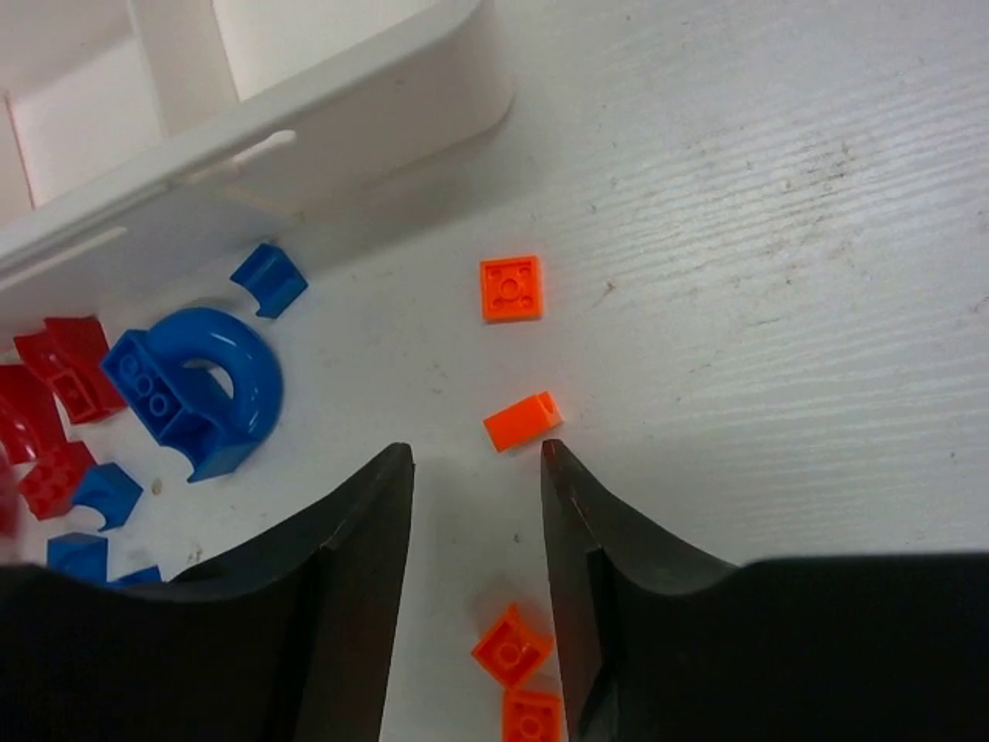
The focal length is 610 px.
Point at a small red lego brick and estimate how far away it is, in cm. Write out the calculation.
Pixel: (510, 650)
Endpoints: (490, 673), (531, 629)
Apparent span = √((531 − 490)² + (673 − 629)²) = 60 px
Physical span ≈ 1.7 cm
Depth = focal length × physical span / apparent span = 610 × 1.7 / 60 = 17.3 cm
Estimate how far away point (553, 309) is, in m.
0.167
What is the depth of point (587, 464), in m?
0.165
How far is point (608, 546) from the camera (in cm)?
8.2
